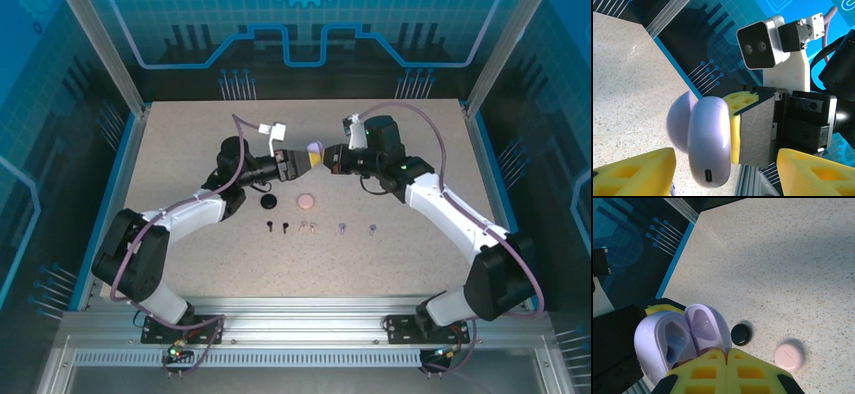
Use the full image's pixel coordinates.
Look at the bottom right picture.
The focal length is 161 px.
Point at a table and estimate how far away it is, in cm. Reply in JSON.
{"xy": [777, 258], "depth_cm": 37.7}
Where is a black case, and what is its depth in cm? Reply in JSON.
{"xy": [740, 334], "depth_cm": 34.6}
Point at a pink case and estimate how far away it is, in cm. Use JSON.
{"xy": [789, 355], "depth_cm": 27.0}
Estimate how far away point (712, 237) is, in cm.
58.5
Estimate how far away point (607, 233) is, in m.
0.568
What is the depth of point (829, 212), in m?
0.337
